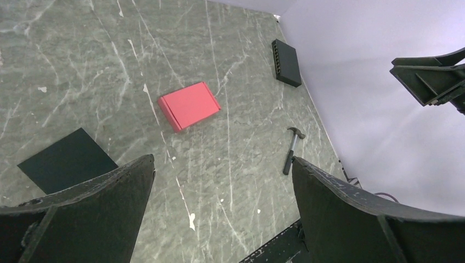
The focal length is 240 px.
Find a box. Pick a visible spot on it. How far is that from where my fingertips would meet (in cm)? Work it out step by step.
Where the fingertips would meet: at (222, 160), depth: about 14.9 cm
Box: at (189, 105), depth: about 53.5 cm
Ahead = object depth - fingertip depth = 53.5 - 14.9 = 38.6 cm
Right of the fingertips: about -9.0 cm
Down from the fingertips: about -8.0 cm
Total distance = sqrt(ahead^2 + right^2 + down^2) = sqrt(38.6^2 + (-9.0)^2 + (-8.0)^2) = 40.4 cm
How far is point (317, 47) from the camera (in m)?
0.886
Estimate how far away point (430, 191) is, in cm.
70.7
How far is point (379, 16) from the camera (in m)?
0.718
